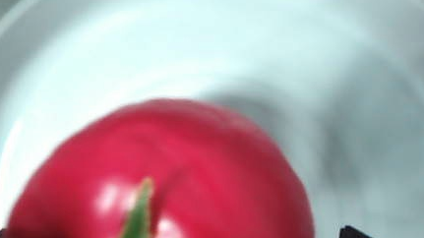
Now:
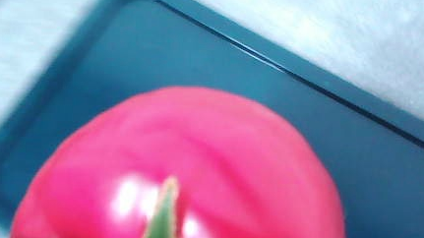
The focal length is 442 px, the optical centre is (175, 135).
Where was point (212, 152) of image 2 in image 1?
moved
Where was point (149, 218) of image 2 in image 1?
moved
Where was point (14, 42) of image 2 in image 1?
out of view
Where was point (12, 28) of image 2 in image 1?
out of view
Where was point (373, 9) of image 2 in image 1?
out of view
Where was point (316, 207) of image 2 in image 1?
moved
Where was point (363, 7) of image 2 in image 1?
out of view
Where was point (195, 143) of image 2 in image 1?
moved
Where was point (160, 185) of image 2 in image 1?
moved
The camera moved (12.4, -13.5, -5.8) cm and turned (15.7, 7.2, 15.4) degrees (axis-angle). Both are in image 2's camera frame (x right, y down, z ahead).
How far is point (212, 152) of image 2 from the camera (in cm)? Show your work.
Same point in image 1: it moved, so can't triangulate
Depth: about 7.5 cm
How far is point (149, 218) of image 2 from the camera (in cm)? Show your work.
Same point in image 1: it moved, so can't triangulate
Depth: about 6.9 cm
